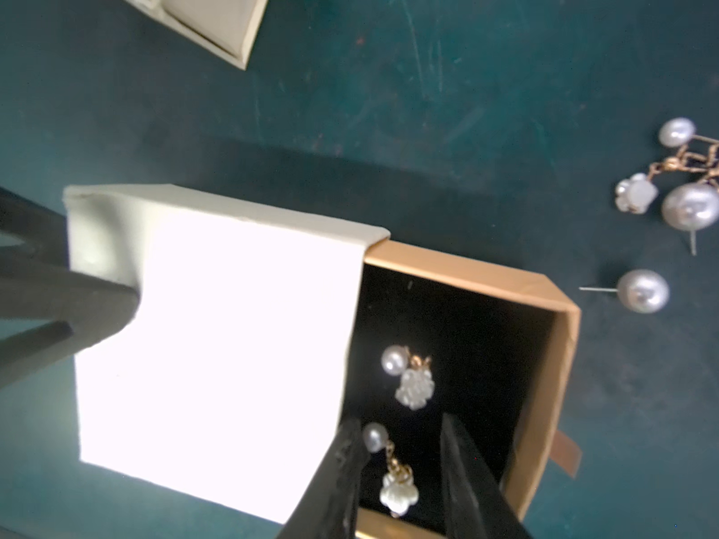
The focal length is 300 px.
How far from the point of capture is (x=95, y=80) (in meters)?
0.15

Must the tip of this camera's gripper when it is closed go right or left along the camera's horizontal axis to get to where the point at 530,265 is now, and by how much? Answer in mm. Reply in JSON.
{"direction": "right", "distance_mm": 61}

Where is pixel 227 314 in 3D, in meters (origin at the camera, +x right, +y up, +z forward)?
(-0.045, -0.015, 0.111)

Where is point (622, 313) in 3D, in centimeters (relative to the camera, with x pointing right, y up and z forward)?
(10.4, -1.6, 10.9)

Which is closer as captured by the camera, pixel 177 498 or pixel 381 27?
pixel 381 27

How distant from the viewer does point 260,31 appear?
5.10 inches

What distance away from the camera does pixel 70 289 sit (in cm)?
9.7

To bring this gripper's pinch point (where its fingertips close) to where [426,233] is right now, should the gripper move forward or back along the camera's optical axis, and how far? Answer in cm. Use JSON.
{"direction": "forward", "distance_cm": 3.2}

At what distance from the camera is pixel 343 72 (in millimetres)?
125

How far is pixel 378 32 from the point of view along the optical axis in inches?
4.73

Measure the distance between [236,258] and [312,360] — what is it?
41mm

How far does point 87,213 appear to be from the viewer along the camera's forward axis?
11.2 cm

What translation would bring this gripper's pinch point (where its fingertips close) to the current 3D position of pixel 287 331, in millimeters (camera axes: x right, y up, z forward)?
(-34, 30, 11)

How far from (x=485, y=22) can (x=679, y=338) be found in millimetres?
137

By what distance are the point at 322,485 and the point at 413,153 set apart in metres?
0.11

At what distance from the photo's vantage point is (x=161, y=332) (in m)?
0.12

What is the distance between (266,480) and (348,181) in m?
0.12

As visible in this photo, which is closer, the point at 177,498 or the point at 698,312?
the point at 698,312

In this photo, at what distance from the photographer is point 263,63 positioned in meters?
0.13

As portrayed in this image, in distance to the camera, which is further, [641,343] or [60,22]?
[60,22]

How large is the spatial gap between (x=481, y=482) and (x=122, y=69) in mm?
201

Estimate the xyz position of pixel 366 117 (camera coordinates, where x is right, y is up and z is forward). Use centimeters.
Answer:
(0.4, 5.9, 12.6)

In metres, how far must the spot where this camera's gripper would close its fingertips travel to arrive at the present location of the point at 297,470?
0.04

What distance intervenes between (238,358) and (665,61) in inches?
7.19

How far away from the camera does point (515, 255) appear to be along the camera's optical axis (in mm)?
120

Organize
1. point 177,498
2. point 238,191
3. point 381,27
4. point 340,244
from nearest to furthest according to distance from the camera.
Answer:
point 340,244 → point 381,27 → point 238,191 → point 177,498

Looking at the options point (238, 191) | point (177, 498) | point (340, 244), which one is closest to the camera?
point (340, 244)
